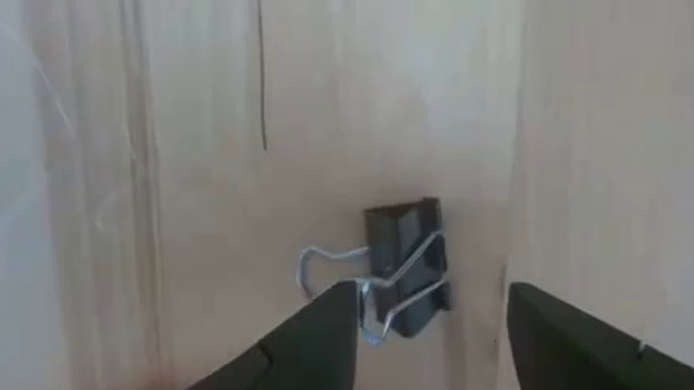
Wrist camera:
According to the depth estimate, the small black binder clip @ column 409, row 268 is 5.2 inches from the camera.
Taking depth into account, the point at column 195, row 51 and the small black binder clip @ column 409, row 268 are 3.1 inches apart.
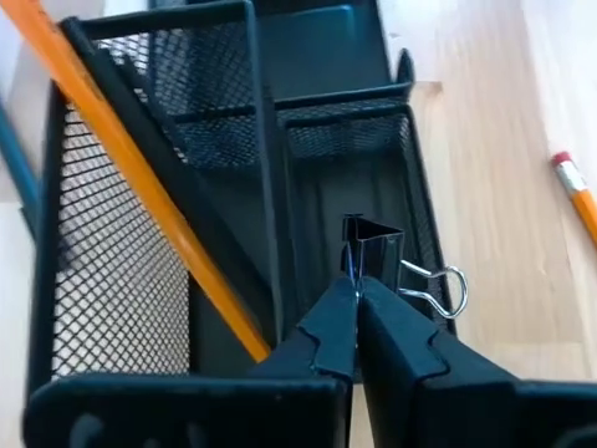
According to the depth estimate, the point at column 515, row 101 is 7.9 inches from the camera.
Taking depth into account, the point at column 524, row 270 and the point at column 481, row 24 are 5.4 inches apart.
